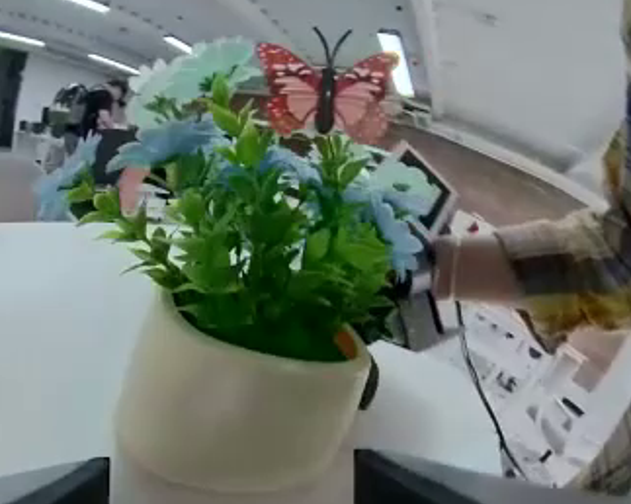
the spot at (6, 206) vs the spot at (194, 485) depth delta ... 50.6 cm
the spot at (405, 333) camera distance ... 24.8 cm
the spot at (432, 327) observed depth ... 25.3 cm
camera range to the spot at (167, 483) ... 9.8 cm
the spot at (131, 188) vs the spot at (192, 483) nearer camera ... The spot at (192, 483)
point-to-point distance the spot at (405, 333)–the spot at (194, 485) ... 19.9 cm
